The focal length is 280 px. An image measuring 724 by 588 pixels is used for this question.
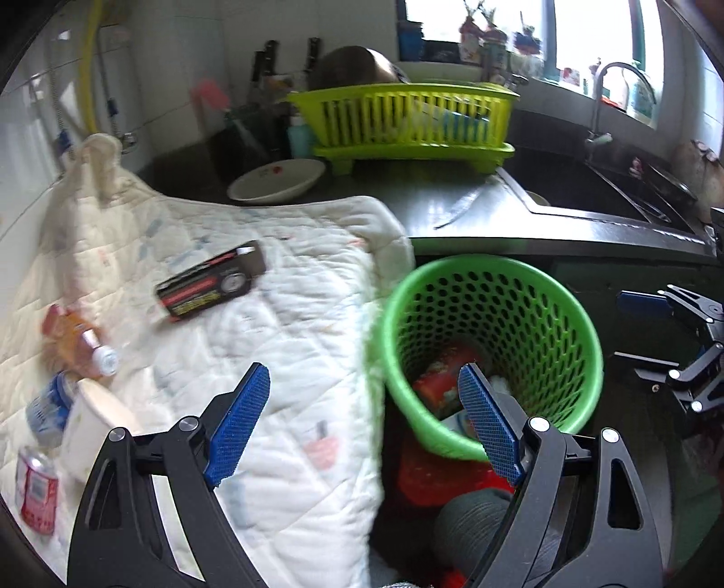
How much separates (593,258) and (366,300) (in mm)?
396

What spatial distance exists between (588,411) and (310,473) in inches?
10.33

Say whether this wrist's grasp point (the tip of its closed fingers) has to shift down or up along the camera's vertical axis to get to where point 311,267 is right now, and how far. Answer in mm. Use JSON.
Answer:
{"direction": "up", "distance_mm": 63}

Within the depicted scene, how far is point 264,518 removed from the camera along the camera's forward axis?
0.14 m

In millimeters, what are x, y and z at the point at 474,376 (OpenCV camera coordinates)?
(44, 33, 102)

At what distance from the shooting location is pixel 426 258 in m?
0.37

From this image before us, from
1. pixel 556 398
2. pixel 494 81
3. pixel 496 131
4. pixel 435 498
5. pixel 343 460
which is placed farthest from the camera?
pixel 494 81

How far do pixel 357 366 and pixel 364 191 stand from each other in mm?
314

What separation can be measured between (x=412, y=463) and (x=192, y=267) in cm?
42.3

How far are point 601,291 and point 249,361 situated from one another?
588 millimetres

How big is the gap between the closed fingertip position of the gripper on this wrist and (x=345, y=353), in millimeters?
106

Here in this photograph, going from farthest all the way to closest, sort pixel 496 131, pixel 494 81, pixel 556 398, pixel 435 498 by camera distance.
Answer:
1. pixel 494 81
2. pixel 496 131
3. pixel 435 498
4. pixel 556 398

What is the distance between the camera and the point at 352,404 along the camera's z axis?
0.21 metres

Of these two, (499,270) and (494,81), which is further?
(494,81)

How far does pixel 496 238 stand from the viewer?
346 mm

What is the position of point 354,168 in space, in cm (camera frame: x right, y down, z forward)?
(-2.0, -25.0, 52.7)

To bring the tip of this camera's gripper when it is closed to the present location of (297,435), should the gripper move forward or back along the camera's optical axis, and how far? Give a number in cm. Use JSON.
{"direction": "forward", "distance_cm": 5.1}

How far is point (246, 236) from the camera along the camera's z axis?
364 mm

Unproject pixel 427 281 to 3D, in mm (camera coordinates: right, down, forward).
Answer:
(80, -14, 351)

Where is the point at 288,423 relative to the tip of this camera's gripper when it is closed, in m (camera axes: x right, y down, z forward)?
(-0.057, 0.064, 0.058)

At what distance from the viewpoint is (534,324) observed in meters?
0.36

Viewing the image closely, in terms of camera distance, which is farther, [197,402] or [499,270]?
[499,270]

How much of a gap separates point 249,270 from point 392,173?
0.35 meters

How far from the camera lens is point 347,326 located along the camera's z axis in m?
0.25

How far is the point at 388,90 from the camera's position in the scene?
372 millimetres

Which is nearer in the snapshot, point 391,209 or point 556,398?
point 556,398

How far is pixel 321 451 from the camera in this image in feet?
0.57
